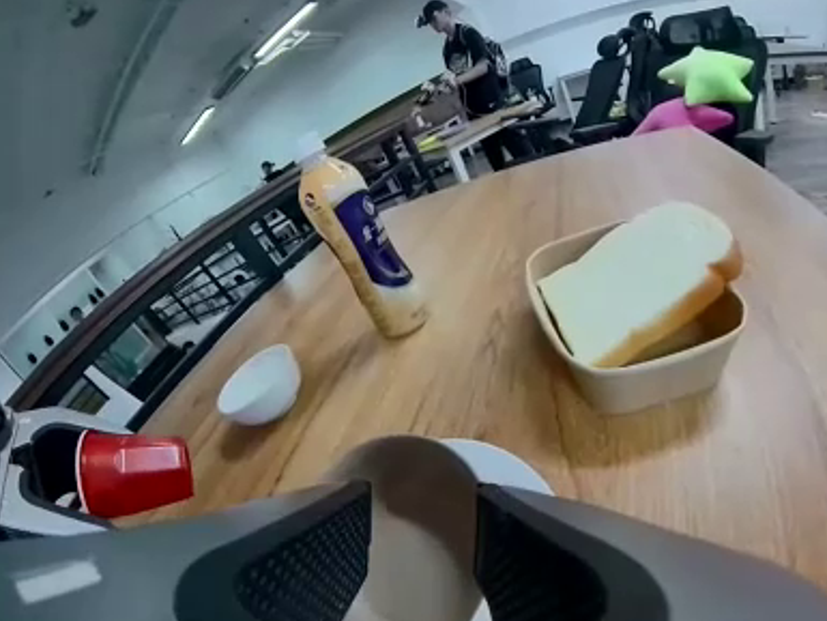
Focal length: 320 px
Longest visible extent of the bottle (mm)? Answer: 216 millimetres
Please work out how wide the bottle is. (Unit: mm) Answer: 53 millimetres
Let me know the depth of the small white bowl near (245, 387). (Unit: mm) Answer: 347 millimetres
